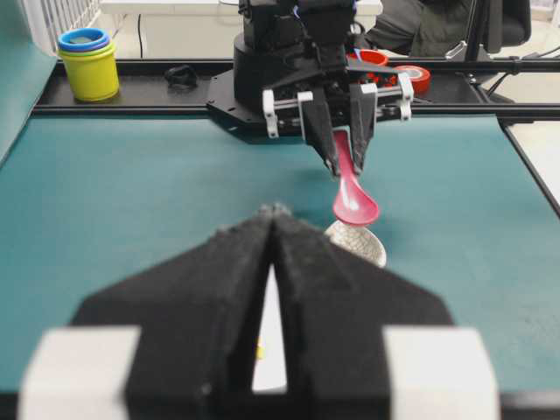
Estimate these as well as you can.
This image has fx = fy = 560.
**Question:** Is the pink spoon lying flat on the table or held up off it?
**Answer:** The pink spoon is held up off the table by a gripper.

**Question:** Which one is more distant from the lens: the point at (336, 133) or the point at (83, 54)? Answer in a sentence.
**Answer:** Of the point at (336, 133) and the point at (83, 54), the more distant from the viewpoint is the point at (83, 54).

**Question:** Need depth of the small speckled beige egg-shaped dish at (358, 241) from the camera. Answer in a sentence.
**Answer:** The depth of the small speckled beige egg-shaped dish at (358, 241) is 0.513 metres.

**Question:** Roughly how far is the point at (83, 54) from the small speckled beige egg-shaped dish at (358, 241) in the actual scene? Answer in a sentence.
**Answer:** In the real scene, the point at (83, 54) and the small speckled beige egg-shaped dish at (358, 241) are separated by 0.473 metres, point to point.

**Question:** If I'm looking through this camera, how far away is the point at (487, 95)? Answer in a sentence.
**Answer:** The point at (487, 95) has a depth from the camera of 0.846 metres.

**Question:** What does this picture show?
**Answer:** A wrist-camera view over a teal work surface shows another robot arm holding a pink spoon near a small speckled pale dish, with a white object partly hidden behind the blurry gripper in front and stacked blue and yellow containers at the back left.

